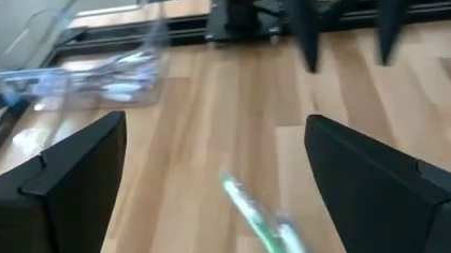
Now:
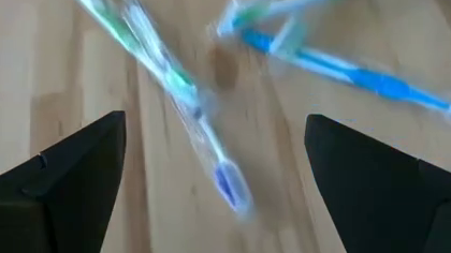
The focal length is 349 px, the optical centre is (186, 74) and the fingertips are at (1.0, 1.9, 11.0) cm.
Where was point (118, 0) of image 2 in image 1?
[270, 216]
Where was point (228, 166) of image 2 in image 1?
out of view
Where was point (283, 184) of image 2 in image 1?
out of view
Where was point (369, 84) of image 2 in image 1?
out of view
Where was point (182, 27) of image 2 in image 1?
out of view
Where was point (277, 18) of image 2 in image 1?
out of view
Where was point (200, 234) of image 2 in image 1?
out of view
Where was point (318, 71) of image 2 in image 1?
out of view
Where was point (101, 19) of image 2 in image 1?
[257, 232]
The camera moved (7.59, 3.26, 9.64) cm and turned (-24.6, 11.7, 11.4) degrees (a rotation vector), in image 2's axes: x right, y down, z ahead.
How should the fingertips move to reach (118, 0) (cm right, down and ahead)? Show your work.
In image 1: (270, 216)
Lens distortion: small
Corrected for the turn = (270, 216) rotated by (24.6, -11.7, -11.4) degrees = (203, 47)
Parallax in x = 203 − 118 = 85 px
Pixels from centre = 203 − 186 = 17 px
Depth = (focal length × move right − pixels from centre × move ahead) ÷ parallax = (349 × 7.59 − 17 × 9.64) ÷ 85 = (2648.91 − 163.88) ÷ 85 = 2485.03 ÷ 85 = 29.2 cm
Right of the camera = (x − centre x) × depth ÷ focal length = (118 − 186) × 29.2 ÷ 349 = -5.7 cm
Down from the camera = (y − centre y) × depth ÷ focal length = (0 − 74) × 29.2 ÷ 349 = -6.2 cm
From the fingertips = (right, down, depth) − fingertips = (-5.7, -6.2, 29.2) − (1.0, 1.9, 11.0) = (-6.7, -8.1, 18.2) cm
Would closing now pinch that exact spot? no
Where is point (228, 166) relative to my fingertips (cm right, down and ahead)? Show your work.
In image 1: out of view, so can't triangulate
Estimated depth ≈ 20.8 cm
Right of the camera = (x − centre x) × depth ÷ focal length = (228 − 186) × 20.8 ÷ 349 = 2.5 cm
Down from the camera = (y − centre y) × depth ÷ focal length = (166 − 74) × 20.8 ÷ 349 = 5.5 cm
From the fingertips = (right, down, depth) − fingertips = (2.5, 5.5, 20.8) − (1.0, 1.9, 11.0) = (1.5, 3.6, 9.8) cm
Would closing now pinch that exact spot? no
